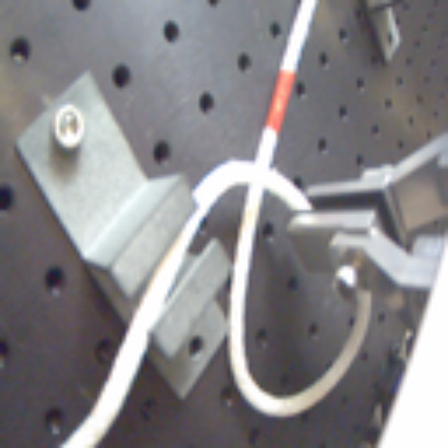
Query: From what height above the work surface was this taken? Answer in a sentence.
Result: The camera is at 11.6 centimetres.
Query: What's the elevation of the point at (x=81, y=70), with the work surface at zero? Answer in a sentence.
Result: It's 0.0 centimetres up.
